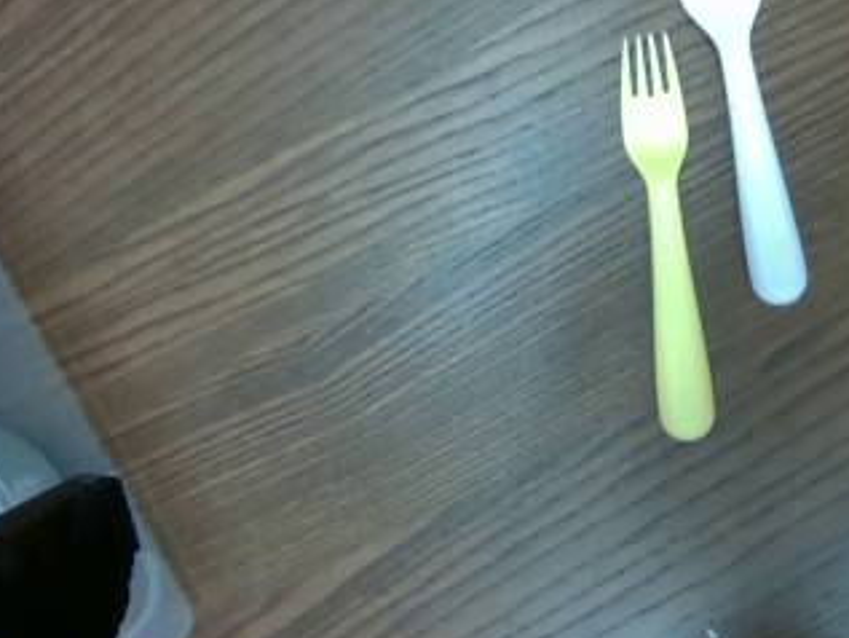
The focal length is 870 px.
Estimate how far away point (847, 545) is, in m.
0.347
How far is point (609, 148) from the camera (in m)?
0.354
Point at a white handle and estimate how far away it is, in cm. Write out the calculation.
Pixel: (767, 213)
Endpoints: (732, 43), (784, 303)
Apparent size = sqrt((784 - 732)^2 + (303 - 43)^2) = 265 px
Physical size: about 10.5 cm
Depth = focal length * physical size / apparent size = 870 * 10.5 / 265 = 34.5 cm
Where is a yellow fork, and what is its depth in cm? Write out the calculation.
Pixel: (654, 113)
Endpoints: (643, 39), (695, 437)
Apparent size = sqrt((695 - 643)^2 + (437 - 39)^2) = 401 px
Physical size: about 16.2 cm
Depth = focal length * physical size / apparent size = 870 * 16.2 / 401 = 35.1 cm
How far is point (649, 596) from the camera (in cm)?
35.5
